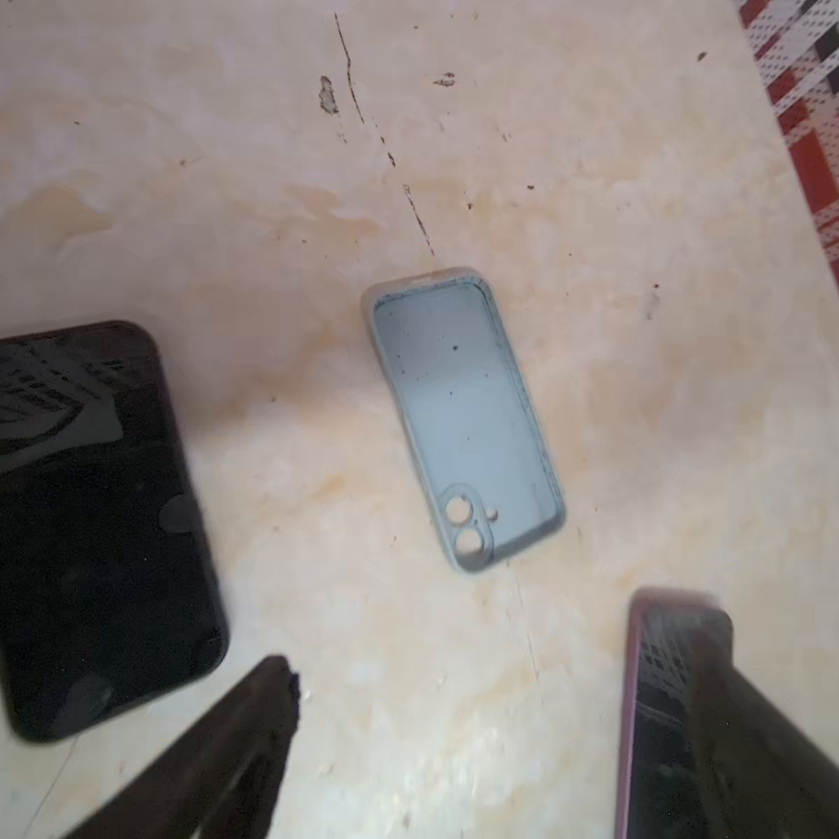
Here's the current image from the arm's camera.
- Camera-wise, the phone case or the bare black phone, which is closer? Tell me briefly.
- The bare black phone.
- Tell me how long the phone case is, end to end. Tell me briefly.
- Around 15.5 centimetres, longest side.
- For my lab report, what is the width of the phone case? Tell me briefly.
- Roughly 7.5 centimetres.
